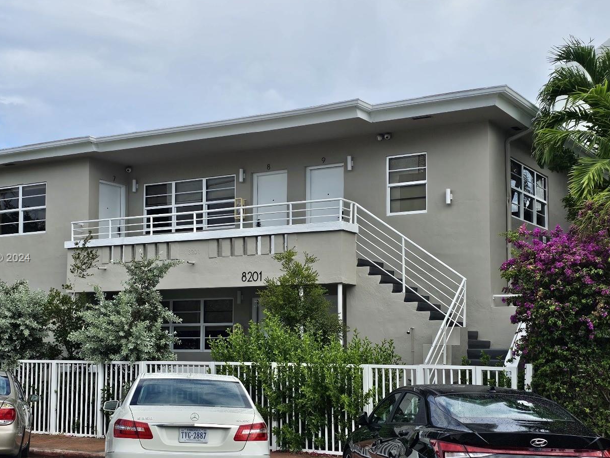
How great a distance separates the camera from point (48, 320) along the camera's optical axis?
54.7ft

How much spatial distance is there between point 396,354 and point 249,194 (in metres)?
7.81

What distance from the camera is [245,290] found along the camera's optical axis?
21853 mm

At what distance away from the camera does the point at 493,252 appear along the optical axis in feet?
61.7

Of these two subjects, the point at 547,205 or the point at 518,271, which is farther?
the point at 547,205

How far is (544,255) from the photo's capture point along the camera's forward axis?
1143 centimetres

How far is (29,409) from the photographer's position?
12.8 meters

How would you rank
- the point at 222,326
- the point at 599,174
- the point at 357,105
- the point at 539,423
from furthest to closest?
the point at 222,326 > the point at 357,105 > the point at 599,174 > the point at 539,423

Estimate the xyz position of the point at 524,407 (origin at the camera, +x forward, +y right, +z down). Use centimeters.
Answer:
(777, 200, 162)

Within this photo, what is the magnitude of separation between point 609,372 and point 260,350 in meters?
5.31

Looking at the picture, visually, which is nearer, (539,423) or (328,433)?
(539,423)

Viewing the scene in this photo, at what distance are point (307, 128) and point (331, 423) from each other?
8.75 meters

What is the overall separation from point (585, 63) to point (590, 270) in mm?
8555

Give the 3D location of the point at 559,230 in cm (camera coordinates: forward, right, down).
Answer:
(1232, 363, 2)

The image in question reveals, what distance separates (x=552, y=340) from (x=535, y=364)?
1.27 feet

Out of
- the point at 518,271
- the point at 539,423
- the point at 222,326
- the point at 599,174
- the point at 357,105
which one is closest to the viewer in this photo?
the point at 539,423

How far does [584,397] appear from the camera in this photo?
1093 cm

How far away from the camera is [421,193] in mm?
19794

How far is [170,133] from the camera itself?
68.6ft

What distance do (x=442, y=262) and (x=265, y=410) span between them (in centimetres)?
646

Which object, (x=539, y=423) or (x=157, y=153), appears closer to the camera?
(x=539, y=423)

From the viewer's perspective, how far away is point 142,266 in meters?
15.3

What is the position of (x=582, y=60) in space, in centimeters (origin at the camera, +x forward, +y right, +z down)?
(1835, 585, -355)
